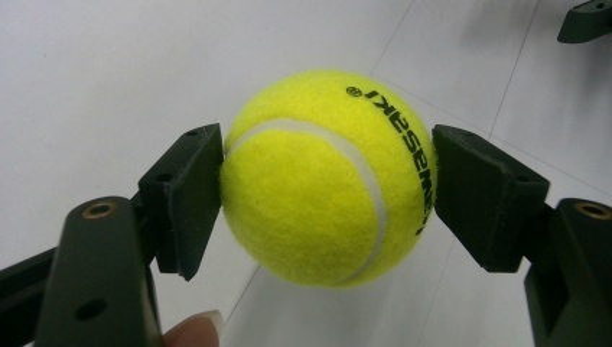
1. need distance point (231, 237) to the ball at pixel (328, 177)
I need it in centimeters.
About 10.4 cm, straight-line.
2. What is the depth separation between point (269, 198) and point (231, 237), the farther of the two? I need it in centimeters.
Point (231, 237) is farther by 8.1 cm.
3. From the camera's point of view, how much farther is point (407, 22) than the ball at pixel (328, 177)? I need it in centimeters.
Roughly 16.5 cm.
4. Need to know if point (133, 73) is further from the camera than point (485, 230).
yep
